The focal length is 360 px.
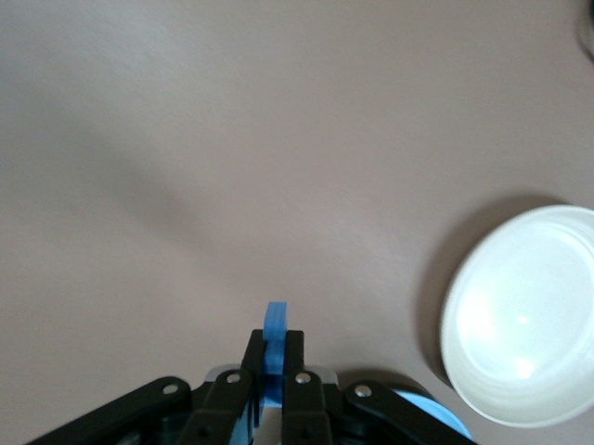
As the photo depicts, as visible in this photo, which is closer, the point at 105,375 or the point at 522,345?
the point at 105,375

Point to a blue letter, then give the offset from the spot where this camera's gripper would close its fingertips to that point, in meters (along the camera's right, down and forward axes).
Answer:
[276, 329], offset (0.001, -0.020, -0.017)

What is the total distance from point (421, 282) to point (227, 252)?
16.5 cm

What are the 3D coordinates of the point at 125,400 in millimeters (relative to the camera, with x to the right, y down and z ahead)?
(-53, 53, 108)

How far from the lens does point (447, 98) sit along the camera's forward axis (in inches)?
11.27

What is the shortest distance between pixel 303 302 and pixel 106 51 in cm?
23.2

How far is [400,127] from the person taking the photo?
284 millimetres

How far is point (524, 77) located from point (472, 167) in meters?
0.084

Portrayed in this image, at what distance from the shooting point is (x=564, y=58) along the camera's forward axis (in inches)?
11.68

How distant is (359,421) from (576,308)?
13.07 inches

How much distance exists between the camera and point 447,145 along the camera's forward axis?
29.2cm

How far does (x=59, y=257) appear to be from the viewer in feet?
0.846

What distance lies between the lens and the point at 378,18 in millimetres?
268

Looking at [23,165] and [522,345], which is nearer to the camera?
[23,165]

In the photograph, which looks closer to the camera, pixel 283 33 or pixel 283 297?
pixel 283 33

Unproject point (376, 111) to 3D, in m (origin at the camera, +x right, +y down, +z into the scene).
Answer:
(0.059, -0.089, 0.279)

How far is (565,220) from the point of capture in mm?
302

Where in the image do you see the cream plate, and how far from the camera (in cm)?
(519, 316), 32.4 cm

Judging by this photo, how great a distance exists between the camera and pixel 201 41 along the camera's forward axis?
0.824 ft
